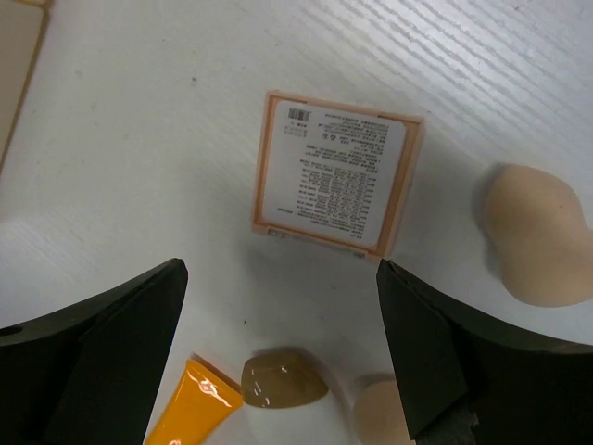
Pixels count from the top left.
Prompt: I need to know: is the spot at pixel [257, 411] over 9 cm from the camera? Yes or no?
Response: Yes.

Prompt: What distance is the spot at pixel [439, 314] from the camera at? Measure in centimeters.
Response: 9.1

Prompt: Given the spot at pixel [395, 19] and the spot at pixel [30, 247], return the one closer to the camera.
Response: spot at pixel [395, 19]

Prompt: What is the distance between the camera and the spot at pixel [74, 296]? Measure in centimeters.
Response: 25.5

Prompt: The spot at pixel [332, 143] and the spot at pixel [30, 247]: distance? Measure in centimeters.
Response: 22.7

Prompt: How far back from the lens is the spot at pixel [332, 143]? Measure in centimeters.
Response: 16.2

